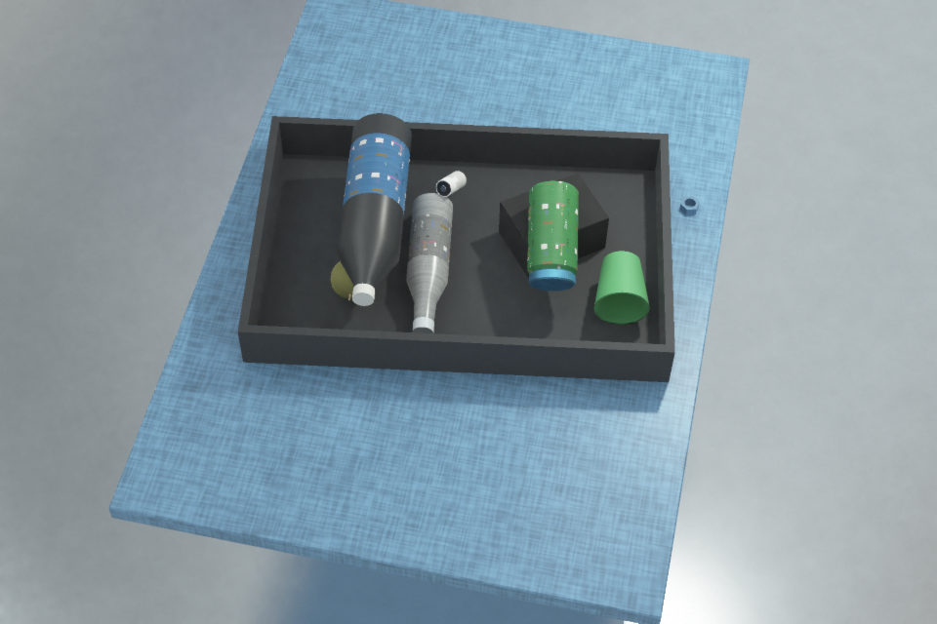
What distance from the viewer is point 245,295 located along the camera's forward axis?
226.9 cm

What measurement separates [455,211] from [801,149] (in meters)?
1.184

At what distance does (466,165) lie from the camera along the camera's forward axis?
2508 millimetres

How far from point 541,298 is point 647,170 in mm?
300

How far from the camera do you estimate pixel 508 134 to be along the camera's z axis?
245.5cm

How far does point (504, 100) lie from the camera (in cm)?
259.2

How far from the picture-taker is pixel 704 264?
240.6cm

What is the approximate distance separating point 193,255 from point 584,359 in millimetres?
1196

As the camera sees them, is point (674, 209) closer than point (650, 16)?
Yes

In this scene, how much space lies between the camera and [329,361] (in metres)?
2.281

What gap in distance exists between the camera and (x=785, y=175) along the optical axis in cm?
334.1

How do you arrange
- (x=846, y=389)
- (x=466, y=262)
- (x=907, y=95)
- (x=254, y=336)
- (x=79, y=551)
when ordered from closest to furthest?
(x=254, y=336) < (x=466, y=262) < (x=79, y=551) < (x=846, y=389) < (x=907, y=95)

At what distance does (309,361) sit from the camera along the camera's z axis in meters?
2.284

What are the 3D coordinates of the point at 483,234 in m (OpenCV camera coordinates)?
(0.023, -0.116, 2.430)

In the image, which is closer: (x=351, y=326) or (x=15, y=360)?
(x=351, y=326)

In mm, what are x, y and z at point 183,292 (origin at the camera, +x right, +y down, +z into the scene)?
(-550, -37, 3147)

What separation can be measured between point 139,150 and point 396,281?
1173 mm
